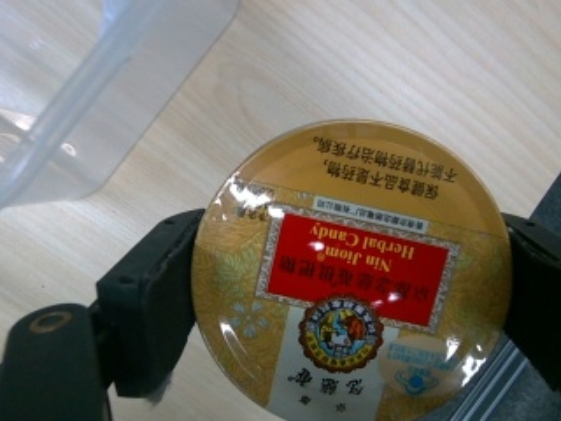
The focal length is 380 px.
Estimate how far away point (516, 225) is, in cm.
8.5
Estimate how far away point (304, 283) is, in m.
0.07
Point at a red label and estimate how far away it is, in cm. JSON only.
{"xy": [335, 258], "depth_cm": 7.0}
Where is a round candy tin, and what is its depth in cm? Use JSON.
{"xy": [351, 281], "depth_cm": 7.1}
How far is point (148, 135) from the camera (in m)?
0.23
